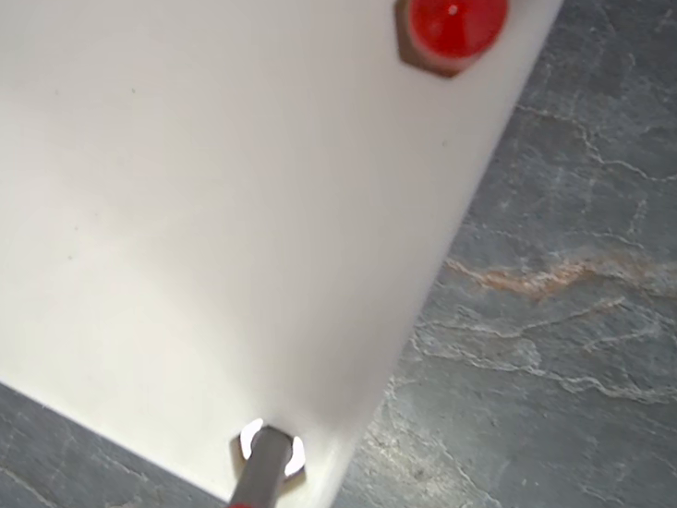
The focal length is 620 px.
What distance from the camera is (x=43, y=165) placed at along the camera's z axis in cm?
11.0

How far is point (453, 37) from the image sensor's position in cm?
8.0

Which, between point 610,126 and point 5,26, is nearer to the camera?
point 5,26

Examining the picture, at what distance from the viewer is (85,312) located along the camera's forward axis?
117 mm

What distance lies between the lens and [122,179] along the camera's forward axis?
4.28 inches

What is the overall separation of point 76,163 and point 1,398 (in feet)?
0.637

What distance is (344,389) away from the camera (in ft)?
0.378

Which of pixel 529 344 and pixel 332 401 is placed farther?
pixel 529 344

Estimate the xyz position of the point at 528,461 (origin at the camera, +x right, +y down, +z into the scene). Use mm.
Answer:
(64, 68, 236)

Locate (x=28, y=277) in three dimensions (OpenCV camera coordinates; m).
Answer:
(-0.063, 0.004, 0.116)

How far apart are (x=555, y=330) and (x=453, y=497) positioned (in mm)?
70

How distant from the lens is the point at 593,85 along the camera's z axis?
0.202 metres

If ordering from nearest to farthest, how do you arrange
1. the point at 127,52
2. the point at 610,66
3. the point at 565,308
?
the point at 127,52
the point at 610,66
the point at 565,308

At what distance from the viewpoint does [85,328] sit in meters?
0.118

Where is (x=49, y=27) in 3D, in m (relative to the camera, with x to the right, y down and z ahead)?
(-0.052, -0.038, 0.103)

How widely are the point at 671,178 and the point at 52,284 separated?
0.593 feet

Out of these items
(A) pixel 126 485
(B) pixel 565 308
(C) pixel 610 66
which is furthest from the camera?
(A) pixel 126 485

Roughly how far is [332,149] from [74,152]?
0.048m

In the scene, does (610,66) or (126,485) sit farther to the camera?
(126,485)

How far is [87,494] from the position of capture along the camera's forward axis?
0.264 m

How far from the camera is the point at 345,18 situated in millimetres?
99

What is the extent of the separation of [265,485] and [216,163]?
53mm

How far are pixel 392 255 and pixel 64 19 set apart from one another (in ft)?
0.225
